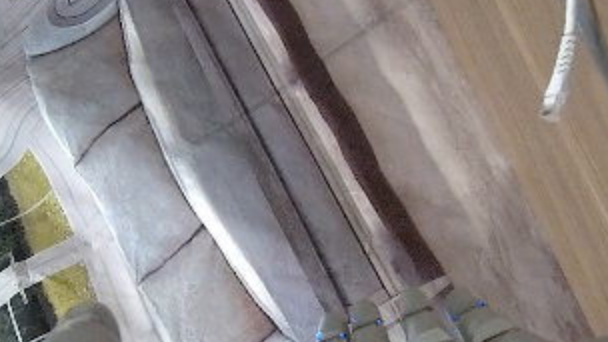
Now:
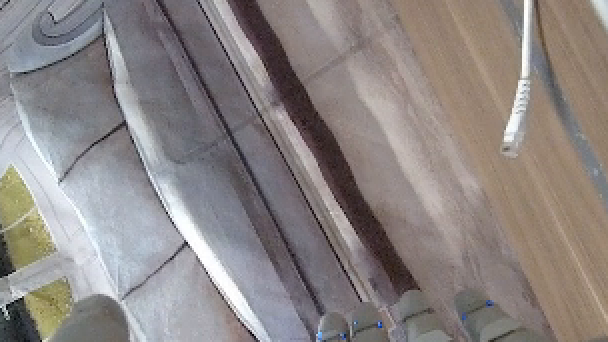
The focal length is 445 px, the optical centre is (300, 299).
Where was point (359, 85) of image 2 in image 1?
[380, 60]
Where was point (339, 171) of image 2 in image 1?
[359, 149]
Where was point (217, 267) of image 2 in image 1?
[234, 250]
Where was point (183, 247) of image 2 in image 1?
[199, 229]
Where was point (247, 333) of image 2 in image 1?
[264, 317]
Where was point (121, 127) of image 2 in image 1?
[136, 107]
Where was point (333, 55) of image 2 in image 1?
[353, 29]
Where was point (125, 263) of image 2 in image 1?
[141, 246]
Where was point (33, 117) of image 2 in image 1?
[49, 99]
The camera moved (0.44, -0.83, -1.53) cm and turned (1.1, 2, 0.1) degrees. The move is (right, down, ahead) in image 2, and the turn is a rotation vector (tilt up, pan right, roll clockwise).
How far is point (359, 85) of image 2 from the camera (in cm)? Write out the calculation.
Match in image 1: (380, 60)
Lens distortion: small, but non-square pixels can throw off triangulation
Depth by eye ≈ 58.5 cm
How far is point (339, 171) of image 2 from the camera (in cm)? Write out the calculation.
Match in image 1: (359, 149)
Lens distortion: small, but non-square pixels can throw off triangulation
Depth by eye ≈ 57.9 cm
